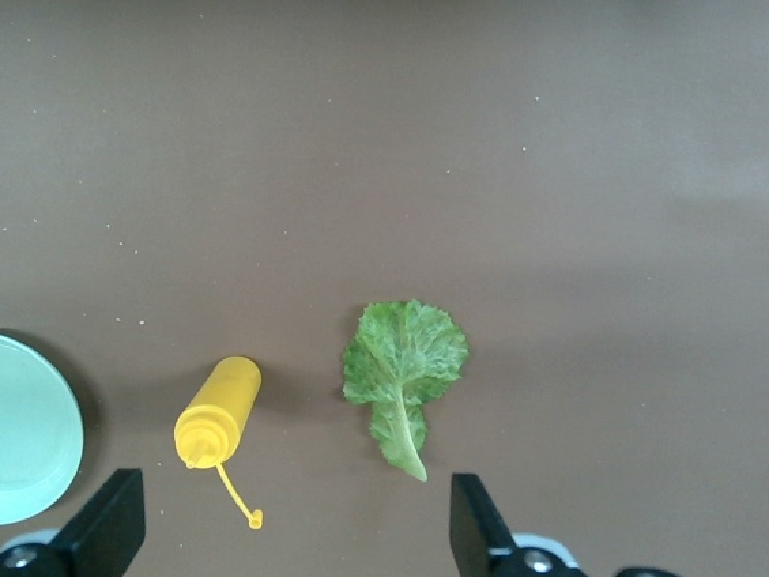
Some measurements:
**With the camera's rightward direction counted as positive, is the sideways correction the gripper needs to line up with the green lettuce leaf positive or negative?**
positive

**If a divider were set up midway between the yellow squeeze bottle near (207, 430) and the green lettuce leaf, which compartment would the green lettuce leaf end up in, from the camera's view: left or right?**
right

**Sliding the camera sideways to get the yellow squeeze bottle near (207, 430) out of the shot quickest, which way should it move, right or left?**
right

